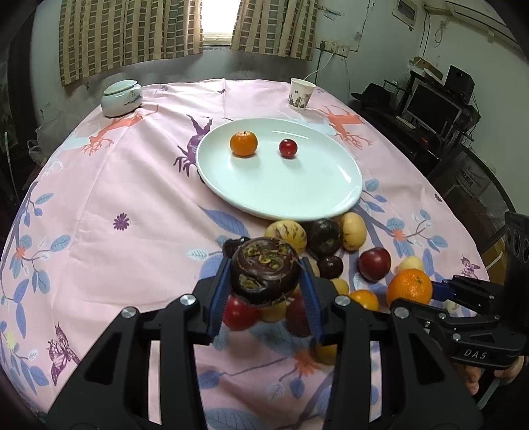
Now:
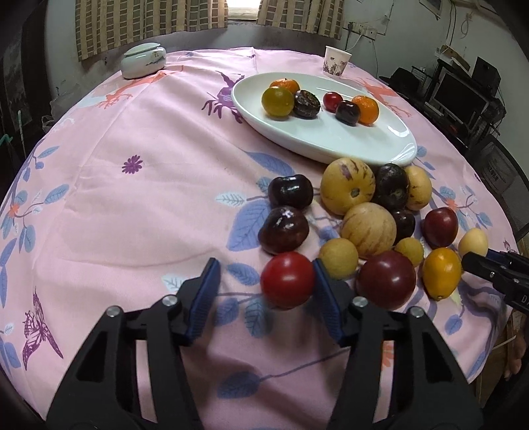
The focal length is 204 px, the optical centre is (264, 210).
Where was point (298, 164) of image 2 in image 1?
[248, 220]
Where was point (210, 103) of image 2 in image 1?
[180, 159]
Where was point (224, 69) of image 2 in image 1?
[195, 109]
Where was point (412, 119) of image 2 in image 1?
[372, 148]
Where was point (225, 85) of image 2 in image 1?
[195, 132]
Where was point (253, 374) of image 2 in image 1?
[216, 371]
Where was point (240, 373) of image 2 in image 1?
[208, 373]
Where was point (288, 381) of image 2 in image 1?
[239, 379]
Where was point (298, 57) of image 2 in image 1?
[267, 87]
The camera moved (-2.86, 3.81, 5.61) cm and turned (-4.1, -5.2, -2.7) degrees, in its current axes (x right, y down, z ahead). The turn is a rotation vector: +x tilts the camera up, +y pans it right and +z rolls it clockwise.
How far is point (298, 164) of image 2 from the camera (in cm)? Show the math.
Same point in image 1: (248, 220)
Lens distortion: small
Corrected for the turn = (248, 220) rotated by (4.1, 5.2, 2.7) degrees = (266, 205)
Parallax in y = 205 - 164 = 41 px
Pixels from centre = 205 - 210 = -5 px
Depth = (focal length * move down - pixels from centre * move ahead) / parallax = (204 * 3.81 - (-5) * 5.61) / 41 = (777.24 - (-28.05)) / 41 = 805.29 / 41 = 19.6 cm
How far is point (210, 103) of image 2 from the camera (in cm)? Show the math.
Same point in image 1: (180, 159)
Lens distortion: too large to triangulate
Depth: about 24.0 cm
